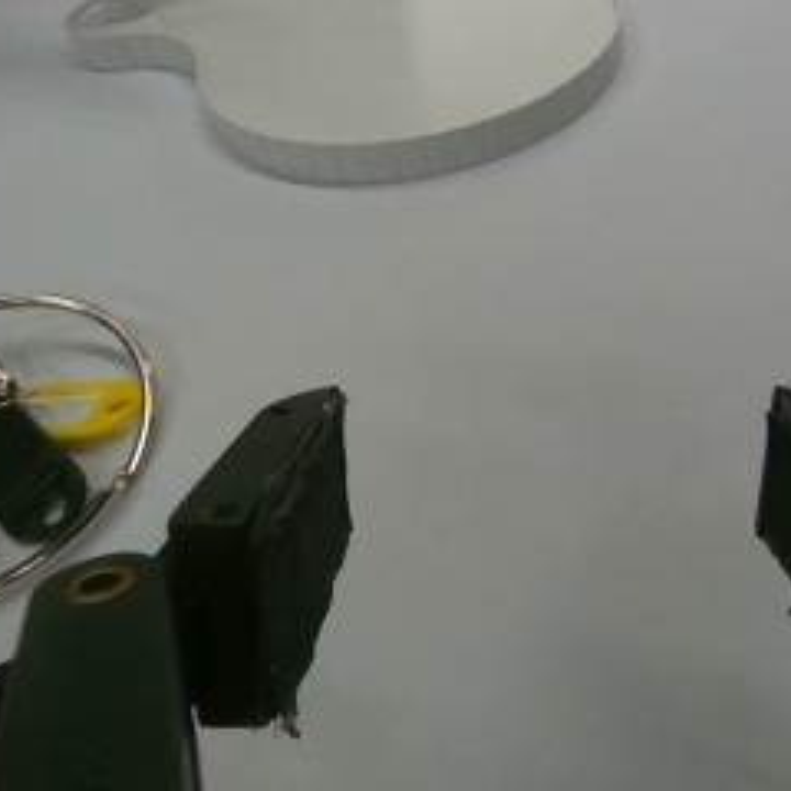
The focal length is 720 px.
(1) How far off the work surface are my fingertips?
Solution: The drop is 5.2 cm.
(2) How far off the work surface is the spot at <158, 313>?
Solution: It's 0.0 cm up.
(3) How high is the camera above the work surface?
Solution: It's 14.6 cm up.
